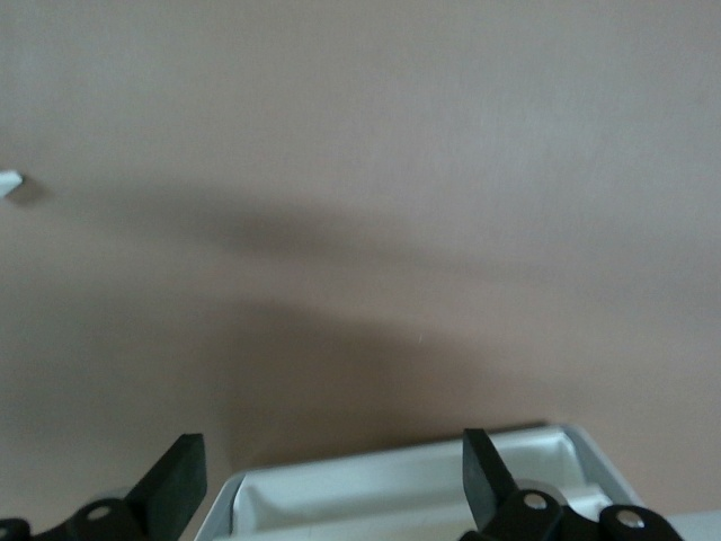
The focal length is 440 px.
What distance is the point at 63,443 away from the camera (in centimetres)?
35.5

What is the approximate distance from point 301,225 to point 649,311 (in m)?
0.261

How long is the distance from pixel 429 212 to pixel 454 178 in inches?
1.11

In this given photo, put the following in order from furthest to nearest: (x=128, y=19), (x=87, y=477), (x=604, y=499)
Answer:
(x=87, y=477) → (x=128, y=19) → (x=604, y=499)

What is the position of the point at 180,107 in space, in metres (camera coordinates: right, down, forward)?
(-0.123, -0.112, 0.291)

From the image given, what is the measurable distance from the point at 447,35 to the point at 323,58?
0.081 meters

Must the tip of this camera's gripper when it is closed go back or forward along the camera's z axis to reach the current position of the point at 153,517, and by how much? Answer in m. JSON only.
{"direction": "back", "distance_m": 0.049}

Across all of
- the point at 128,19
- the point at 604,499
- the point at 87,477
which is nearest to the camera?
the point at 604,499

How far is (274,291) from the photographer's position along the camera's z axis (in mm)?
320

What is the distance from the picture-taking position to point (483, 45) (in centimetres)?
27.8

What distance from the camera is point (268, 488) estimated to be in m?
0.341

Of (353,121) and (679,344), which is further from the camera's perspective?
(679,344)

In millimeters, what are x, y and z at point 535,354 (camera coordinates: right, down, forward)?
(129, 59, 327)

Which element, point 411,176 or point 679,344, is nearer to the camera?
point 411,176

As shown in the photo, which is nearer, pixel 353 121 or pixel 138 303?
pixel 353 121

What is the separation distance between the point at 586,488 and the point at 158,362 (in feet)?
1.013

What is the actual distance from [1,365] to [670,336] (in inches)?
20.19

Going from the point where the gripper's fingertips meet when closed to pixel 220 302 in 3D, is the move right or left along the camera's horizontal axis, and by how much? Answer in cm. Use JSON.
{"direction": "left", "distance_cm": 9.6}

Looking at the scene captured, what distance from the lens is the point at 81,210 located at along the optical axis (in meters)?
0.308

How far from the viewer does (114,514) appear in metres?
0.103

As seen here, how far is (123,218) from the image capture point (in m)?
0.309

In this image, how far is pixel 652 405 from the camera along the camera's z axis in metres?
0.335

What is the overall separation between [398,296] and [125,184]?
0.208 meters

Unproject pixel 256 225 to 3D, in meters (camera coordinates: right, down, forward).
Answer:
(-0.076, -0.035, 0.309)

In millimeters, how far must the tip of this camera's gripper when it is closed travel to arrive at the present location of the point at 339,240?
170

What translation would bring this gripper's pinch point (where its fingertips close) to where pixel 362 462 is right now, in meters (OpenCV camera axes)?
(0.009, 0.082, 0.170)

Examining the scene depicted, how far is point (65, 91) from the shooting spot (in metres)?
0.289
